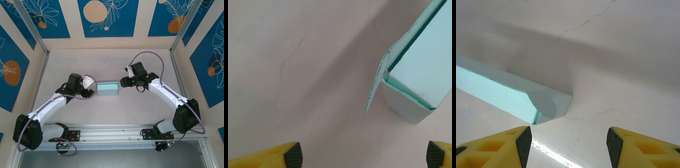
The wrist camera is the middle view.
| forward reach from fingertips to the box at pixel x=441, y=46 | 0.051 m |
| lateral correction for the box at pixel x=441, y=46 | Right |
